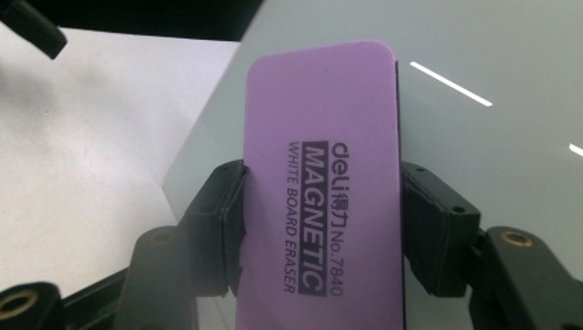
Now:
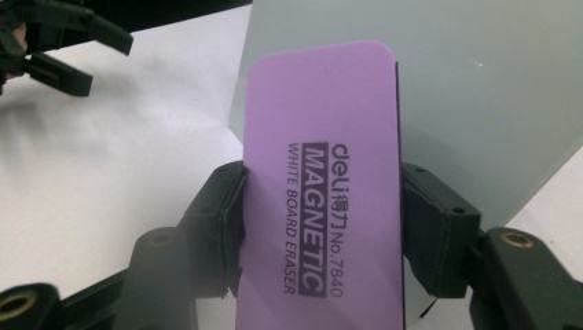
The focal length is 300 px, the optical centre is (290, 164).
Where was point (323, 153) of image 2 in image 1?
moved
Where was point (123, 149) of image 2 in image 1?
out of view
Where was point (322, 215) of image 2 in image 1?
moved
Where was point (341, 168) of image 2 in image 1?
moved
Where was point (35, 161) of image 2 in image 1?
out of view
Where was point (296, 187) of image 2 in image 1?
moved
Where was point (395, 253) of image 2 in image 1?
moved
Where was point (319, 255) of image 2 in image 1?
moved
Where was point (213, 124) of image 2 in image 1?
[143, 178]
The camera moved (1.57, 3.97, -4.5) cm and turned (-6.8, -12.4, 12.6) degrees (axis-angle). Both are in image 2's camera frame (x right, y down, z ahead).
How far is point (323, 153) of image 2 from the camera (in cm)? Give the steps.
Same point in image 1: it moved, so can't triangulate
Depth ~ 8.1 cm
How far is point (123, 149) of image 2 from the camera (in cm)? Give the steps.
Same point in image 1: out of view, so can't triangulate
Depth ~ 26.5 cm
